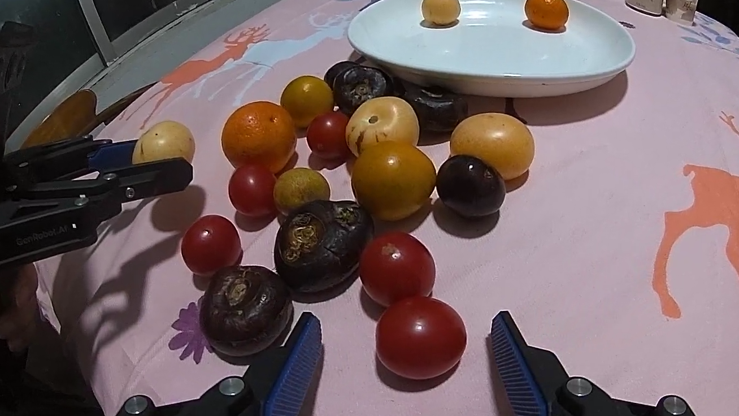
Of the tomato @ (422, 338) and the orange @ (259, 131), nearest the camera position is the tomato.
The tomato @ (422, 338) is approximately 3.0 cm in width.
